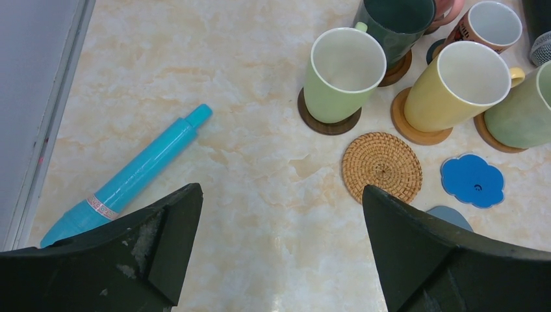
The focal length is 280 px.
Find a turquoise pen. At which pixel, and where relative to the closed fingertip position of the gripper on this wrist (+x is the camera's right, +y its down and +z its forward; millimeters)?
[130,175], offset (-172, 3, 171)

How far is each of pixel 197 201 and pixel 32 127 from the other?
39.9 cm

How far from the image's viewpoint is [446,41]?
38.9cm

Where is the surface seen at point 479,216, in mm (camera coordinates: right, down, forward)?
(262, 79, 364)

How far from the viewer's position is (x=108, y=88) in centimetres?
38.5

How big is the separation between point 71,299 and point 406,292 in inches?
3.84

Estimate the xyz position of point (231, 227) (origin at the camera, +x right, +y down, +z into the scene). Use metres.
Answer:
(-0.059, 0.087, 0.342)

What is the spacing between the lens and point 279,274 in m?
0.330

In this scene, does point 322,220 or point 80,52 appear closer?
point 322,220

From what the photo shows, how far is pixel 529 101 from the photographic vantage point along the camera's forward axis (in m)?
0.323

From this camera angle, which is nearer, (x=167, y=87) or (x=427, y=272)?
(x=427, y=272)

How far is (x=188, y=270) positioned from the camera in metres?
0.325

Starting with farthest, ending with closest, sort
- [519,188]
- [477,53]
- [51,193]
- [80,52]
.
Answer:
[80,52], [519,188], [51,193], [477,53]

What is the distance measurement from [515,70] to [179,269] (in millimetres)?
393

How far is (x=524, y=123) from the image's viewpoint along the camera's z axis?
1.108 feet

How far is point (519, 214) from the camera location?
36.8 cm

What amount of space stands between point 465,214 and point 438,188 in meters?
0.047

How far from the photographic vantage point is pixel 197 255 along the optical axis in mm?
331
